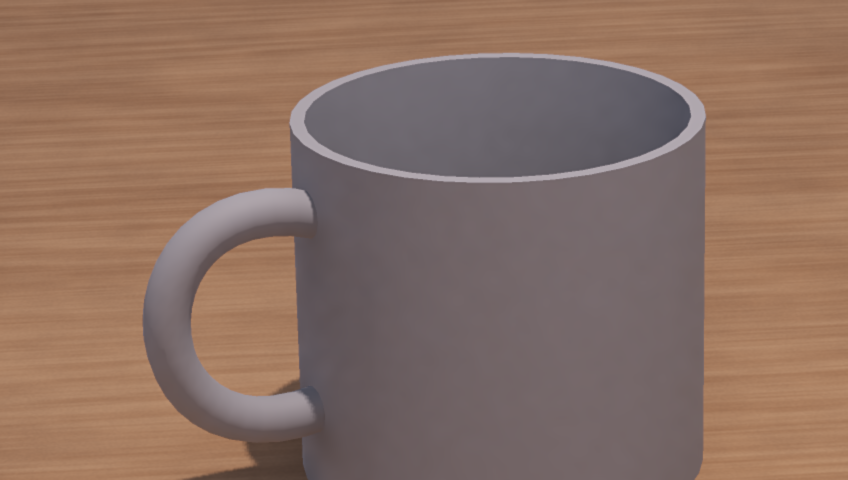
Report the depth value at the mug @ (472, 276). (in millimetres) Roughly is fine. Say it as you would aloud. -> Six hundred forty-six millimetres.
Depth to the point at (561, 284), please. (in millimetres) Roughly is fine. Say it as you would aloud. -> Six hundred forty-seven millimetres.
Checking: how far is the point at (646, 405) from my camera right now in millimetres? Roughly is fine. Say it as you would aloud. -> Six hundred sixty-seven millimetres.
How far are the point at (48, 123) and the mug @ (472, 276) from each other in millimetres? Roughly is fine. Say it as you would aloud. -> Three hundred twelve millimetres.
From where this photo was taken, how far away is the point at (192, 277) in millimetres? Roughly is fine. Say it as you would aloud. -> Six hundred fifty-six millimetres.
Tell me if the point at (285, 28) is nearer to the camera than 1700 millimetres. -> Yes.
